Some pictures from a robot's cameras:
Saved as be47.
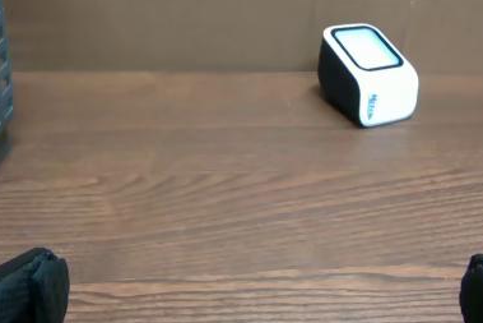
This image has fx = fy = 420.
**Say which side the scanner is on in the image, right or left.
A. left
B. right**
B

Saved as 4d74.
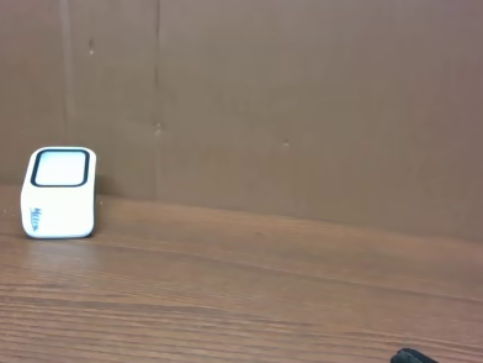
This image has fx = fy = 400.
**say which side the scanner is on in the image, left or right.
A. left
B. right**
A

